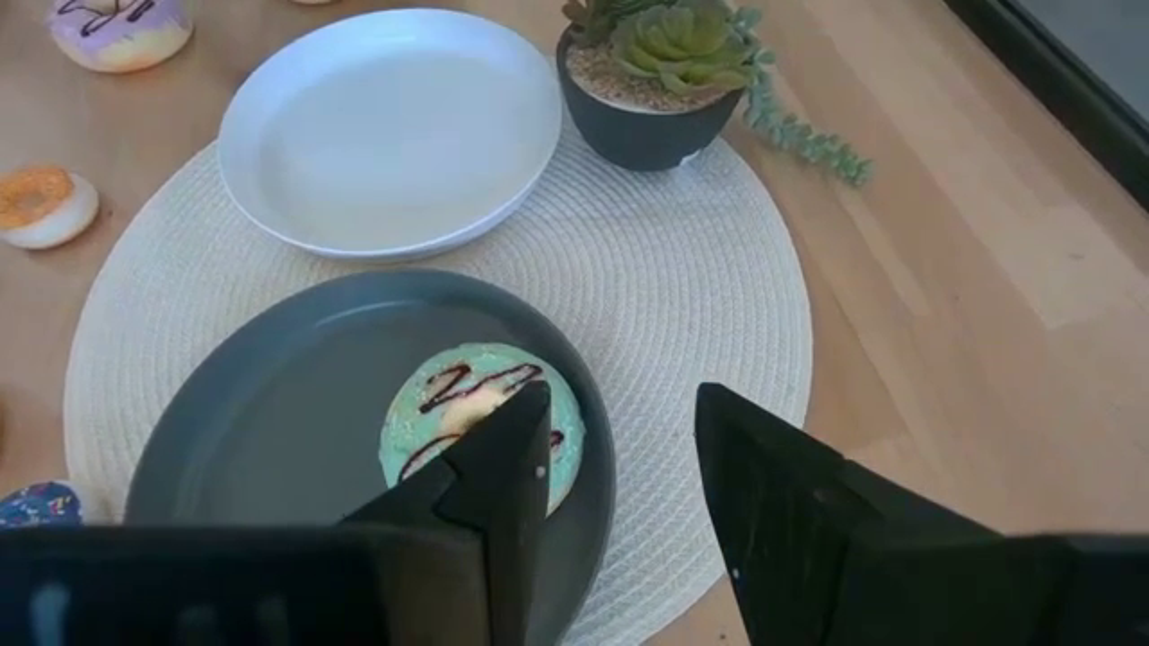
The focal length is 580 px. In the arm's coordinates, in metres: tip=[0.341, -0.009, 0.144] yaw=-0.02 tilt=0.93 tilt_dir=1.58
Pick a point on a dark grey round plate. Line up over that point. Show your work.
Dark grey round plate: pixel (261, 454)
Where the gripper would land: (611, 567)
Gap right in the picture: about -0.154 m
Gap up in the picture: about 0.045 m
Picture right, in the arm's axes = (cos(yaw), sin(yaw)) = (cos(-0.02), sin(-0.02)) = (1.000, -0.020)
Picture up, in the arm's axes = (-sin(yaw), cos(yaw)) = (0.020, 1.000)
Move = gap right * picture right + gap up * picture up = -0.154 * (1.000, -0.020) + 0.045 * (0.020, 1.000) = (-0.153, 0.048) m
New position = tip + move = (0.341, -0.009) + (-0.153, 0.048) = (0.188, 0.039) m
Length of the move = sqrt((-0.153)^2 + 0.048^2) = 0.160 m
Lined up to begin with (within 0.02 m)? 0.160 >= 0.02, so no
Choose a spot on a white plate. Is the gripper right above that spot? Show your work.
White plate: pixel (388, 131)
Where the gripper would land: (611, 567)
Gap right in the picture: about -0.127 m
Gap up in the picture: about 0.245 m
Picture right, in the arm's axes = (cos(yaw), sin(yaw)) = (cos(-0.02), sin(-0.02)) = (1.000, -0.020)
Picture up, in the arm's axes = (-sin(yaw), cos(yaw)) = (0.020, 1.000)
Move = gap right * picture right + gap up * picture up = -0.127 * (1.000, -0.020) + 0.245 * (0.020, 1.000) = (-0.122, 0.248) m
New position = tip + move = (0.341, -0.009) + (-0.122, 0.248) = (0.219, 0.239) m
Length of the move = sqrt((-0.122)^2 + 0.248^2) = 0.276 m
Lined up (within 0.02 m)? 0.276 >= 0.02, so no
